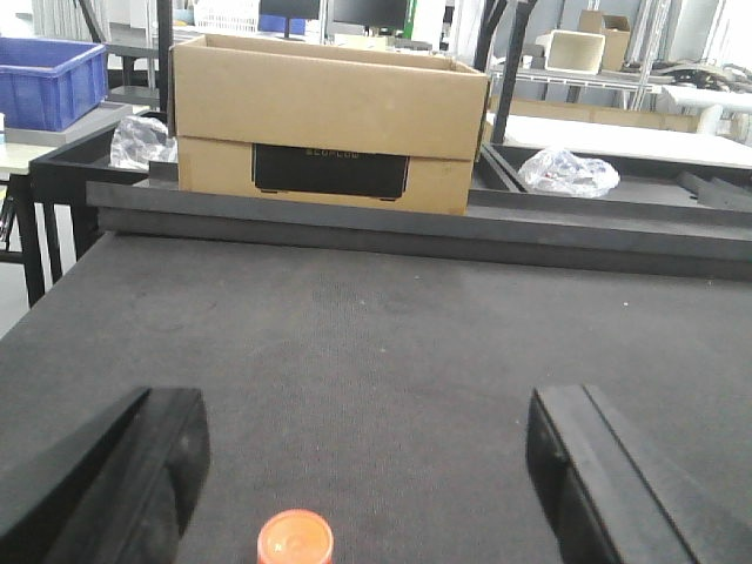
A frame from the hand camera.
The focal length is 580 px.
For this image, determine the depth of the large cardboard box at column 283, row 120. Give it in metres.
0.859m.

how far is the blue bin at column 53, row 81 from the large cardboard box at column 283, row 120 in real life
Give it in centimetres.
81.6cm.

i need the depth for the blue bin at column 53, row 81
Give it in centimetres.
136.2cm.

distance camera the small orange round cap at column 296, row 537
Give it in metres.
0.358m.

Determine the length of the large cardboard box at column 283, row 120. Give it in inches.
17.8in.

